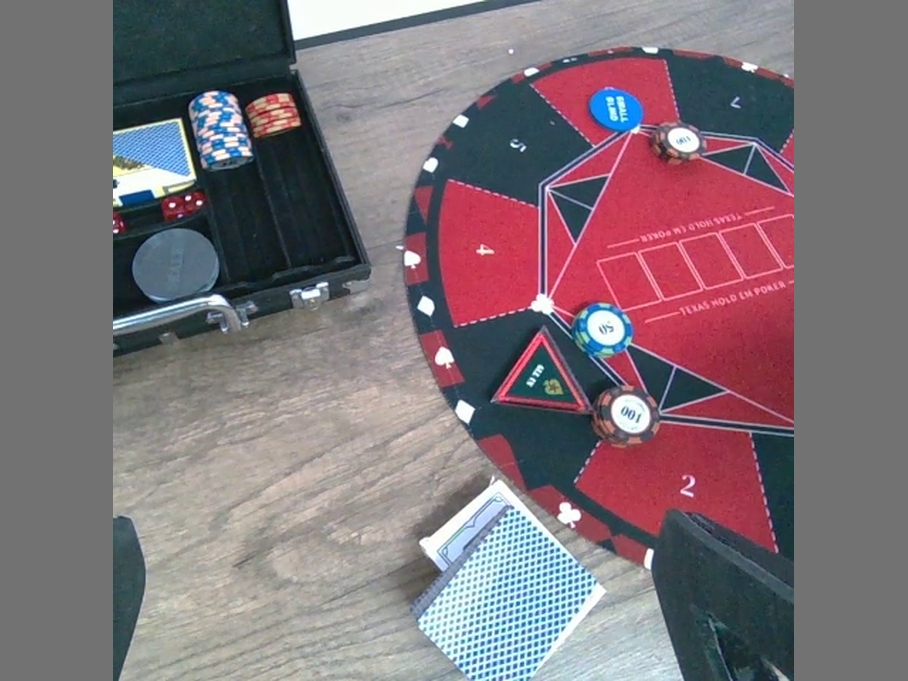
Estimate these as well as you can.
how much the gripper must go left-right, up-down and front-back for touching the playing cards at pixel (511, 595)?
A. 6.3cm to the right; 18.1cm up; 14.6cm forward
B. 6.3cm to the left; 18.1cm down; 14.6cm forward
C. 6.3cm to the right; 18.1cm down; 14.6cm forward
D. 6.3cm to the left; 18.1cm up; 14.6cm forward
C. 6.3cm to the right; 18.1cm down; 14.6cm forward
